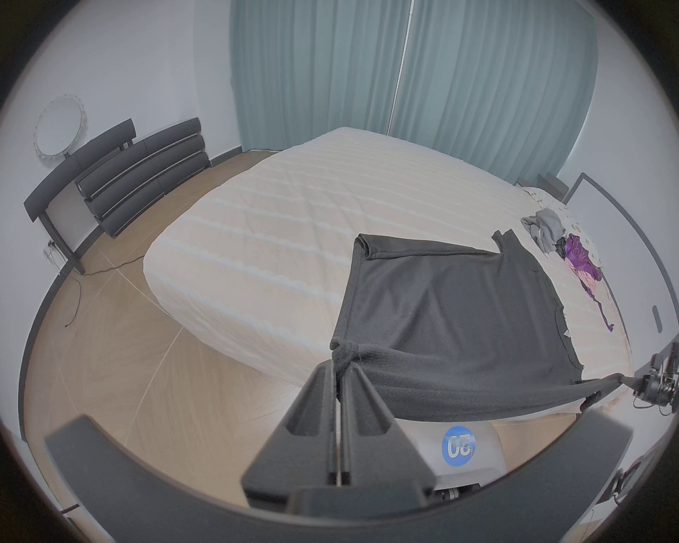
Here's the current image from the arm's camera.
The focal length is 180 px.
Is it more than 10 cm from the camera to point [239, 313]? Return a boolean.
=> True
Depth-wise, point [457, 128] or point [427, 230]: which comes first?
=> point [427, 230]
How far is point [457, 128] away from point [329, 273]? [cm] Just the number.
=> 173.6
Is point [327, 312] in front of point [329, 273], as seen from the camera? Return a boolean.
=> True
